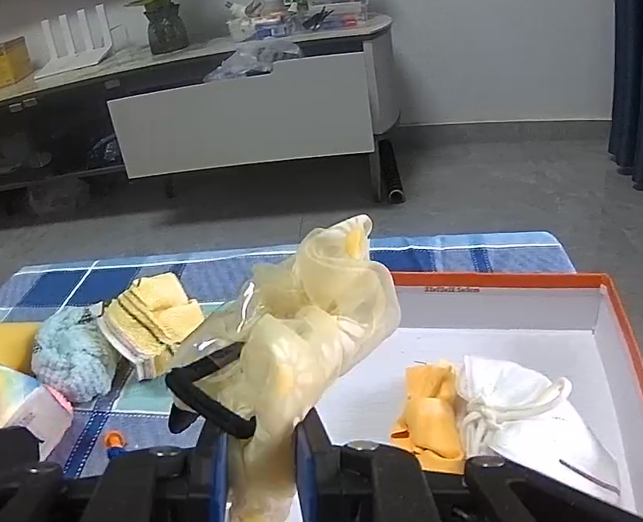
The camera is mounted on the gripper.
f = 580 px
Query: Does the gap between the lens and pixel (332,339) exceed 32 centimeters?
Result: No
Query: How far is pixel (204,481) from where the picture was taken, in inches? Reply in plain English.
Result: From the lens, pixel (204,481) is about 3.5 inches away.
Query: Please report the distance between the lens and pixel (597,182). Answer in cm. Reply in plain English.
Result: The camera sees pixel (597,182) at a depth of 137.6 centimeters.
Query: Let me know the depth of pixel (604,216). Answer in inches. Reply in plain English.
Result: In this image, the depth of pixel (604,216) is roughly 48.3 inches.
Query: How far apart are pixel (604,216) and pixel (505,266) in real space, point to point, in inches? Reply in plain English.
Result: The estimated distance from pixel (505,266) to pixel (604,216) is 36.4 inches.
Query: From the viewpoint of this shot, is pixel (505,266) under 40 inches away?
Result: Yes
